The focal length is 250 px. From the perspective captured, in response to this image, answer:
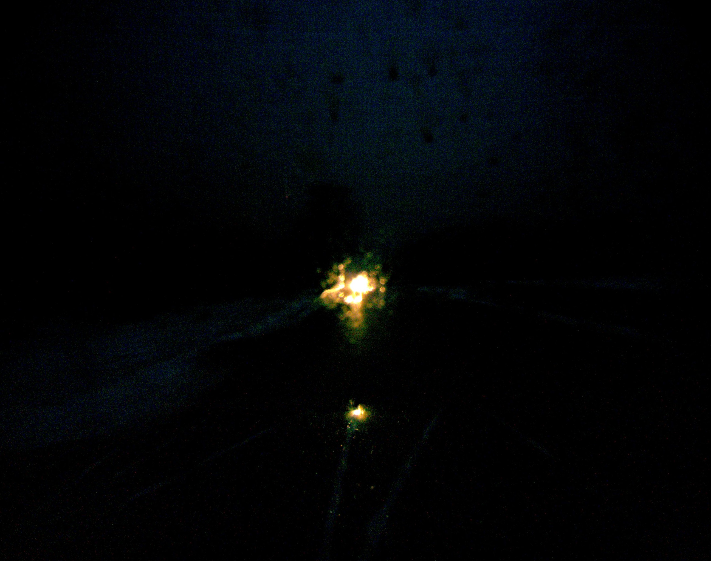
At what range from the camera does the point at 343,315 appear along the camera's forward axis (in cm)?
1165

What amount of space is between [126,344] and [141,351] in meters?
1.97

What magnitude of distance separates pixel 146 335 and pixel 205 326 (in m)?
2.15

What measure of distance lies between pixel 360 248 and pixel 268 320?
1064 inches

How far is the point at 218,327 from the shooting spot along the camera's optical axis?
11.3 meters

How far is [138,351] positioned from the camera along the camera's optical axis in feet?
25.9

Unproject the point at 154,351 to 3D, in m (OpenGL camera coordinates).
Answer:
(-6.39, -2.13, -7.87)

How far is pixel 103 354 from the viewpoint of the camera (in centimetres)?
782

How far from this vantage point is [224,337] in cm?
859

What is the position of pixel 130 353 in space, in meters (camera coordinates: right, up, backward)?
(-6.92, -2.14, -7.62)

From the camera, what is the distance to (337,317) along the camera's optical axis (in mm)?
11119

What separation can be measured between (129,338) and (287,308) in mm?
7961

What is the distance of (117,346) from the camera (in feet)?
28.7

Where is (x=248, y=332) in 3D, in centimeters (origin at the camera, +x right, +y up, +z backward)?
(-394, -179, -911)

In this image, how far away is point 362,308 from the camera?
46.6 feet

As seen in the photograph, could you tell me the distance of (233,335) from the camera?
337 inches
